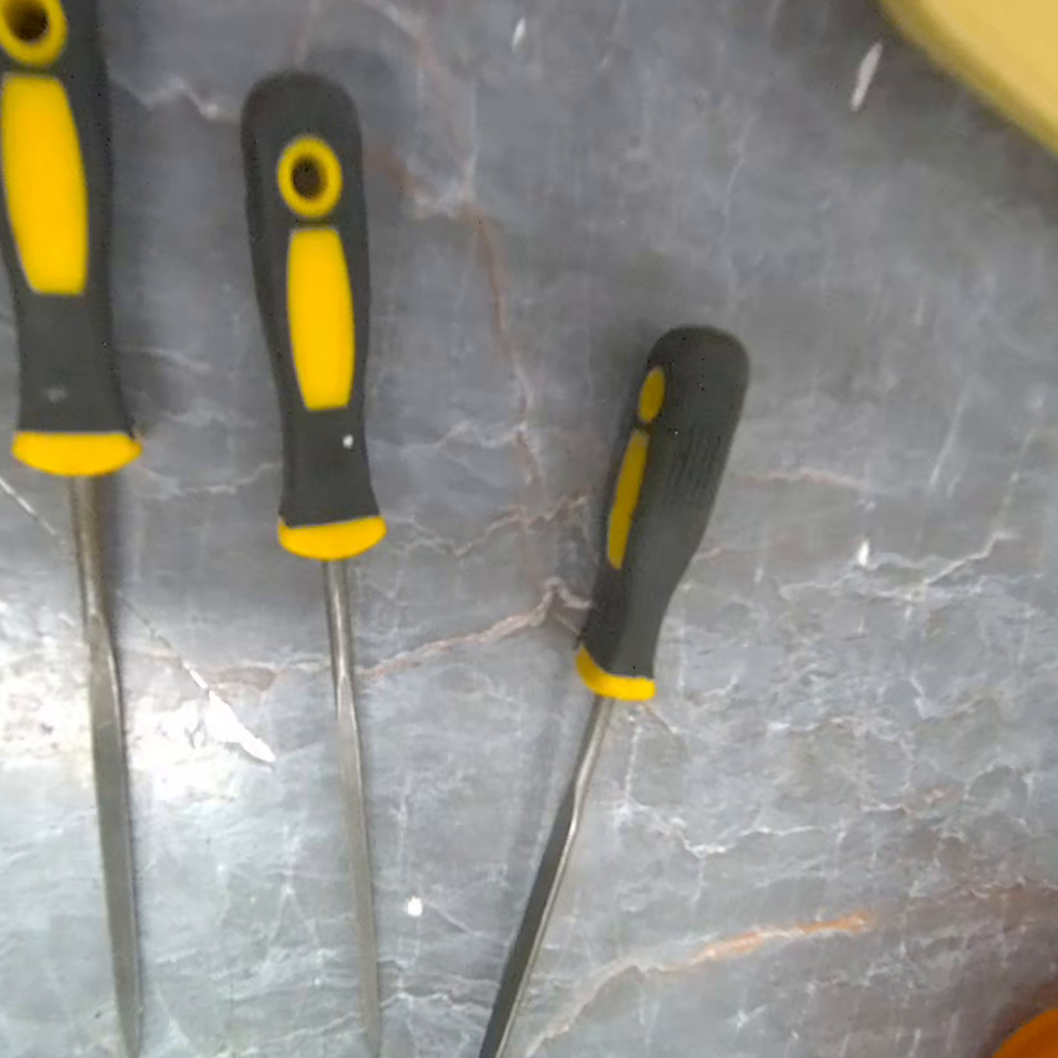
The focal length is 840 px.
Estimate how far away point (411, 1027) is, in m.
0.189
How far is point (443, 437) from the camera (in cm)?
14.3
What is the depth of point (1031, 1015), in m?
0.258
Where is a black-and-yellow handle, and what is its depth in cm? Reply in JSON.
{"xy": [29, 10], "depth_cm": 9.9}
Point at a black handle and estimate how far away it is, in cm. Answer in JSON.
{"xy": [303, 146], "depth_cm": 10.8}
